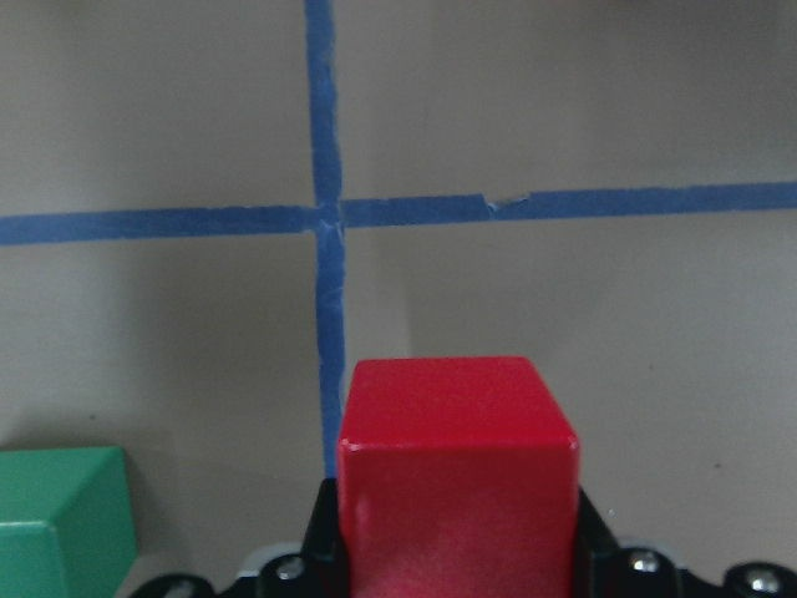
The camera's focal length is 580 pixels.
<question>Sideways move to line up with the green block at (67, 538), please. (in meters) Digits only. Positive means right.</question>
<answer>-0.113</answer>
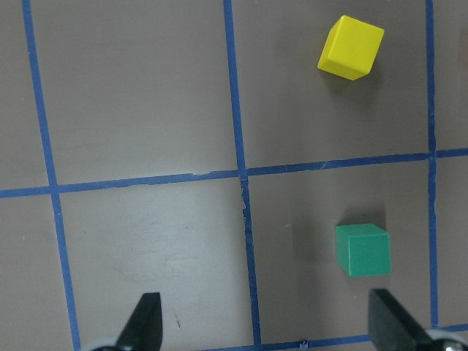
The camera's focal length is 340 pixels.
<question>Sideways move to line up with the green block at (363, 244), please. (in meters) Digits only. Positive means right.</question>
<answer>+0.132</answer>
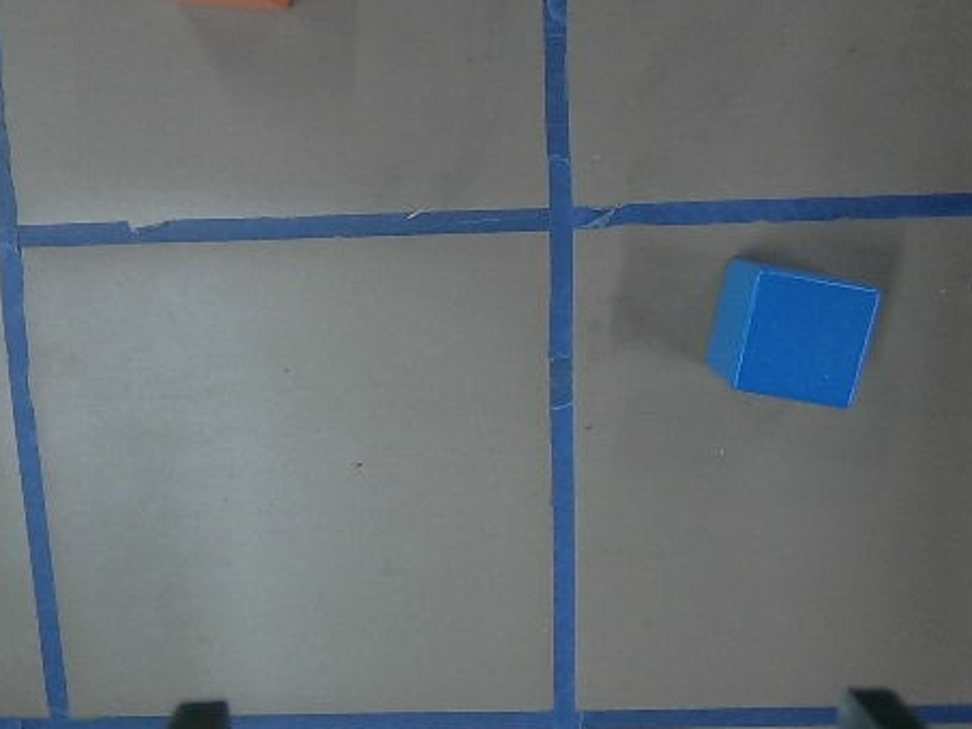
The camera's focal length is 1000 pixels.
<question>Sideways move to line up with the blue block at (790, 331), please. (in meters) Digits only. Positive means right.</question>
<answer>+0.119</answer>
